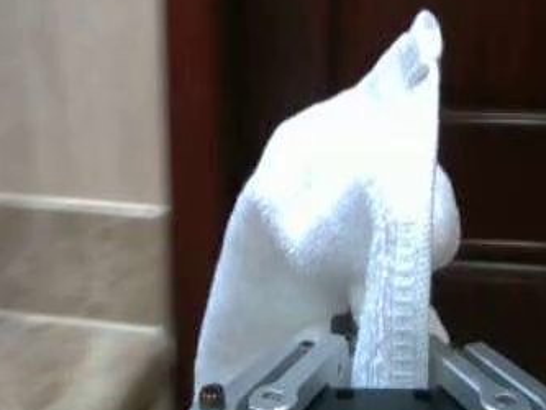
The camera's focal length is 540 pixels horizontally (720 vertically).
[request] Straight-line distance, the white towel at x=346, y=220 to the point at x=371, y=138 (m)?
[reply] Approximately 0.024 meters.
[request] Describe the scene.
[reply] A fluffy white cloth with a woven band stands up between grey gripper fingers at the bottom of the view. Behind it is a dark reddish-brown panelled surface that looks like a door or cabinet. On the left is a beige, tile-like wall with pale horizontal lines.
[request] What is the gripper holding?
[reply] It appears to be holding a piece of white cloth that looks like a towel.
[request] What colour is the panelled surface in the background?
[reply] It is dark reddish-brown.
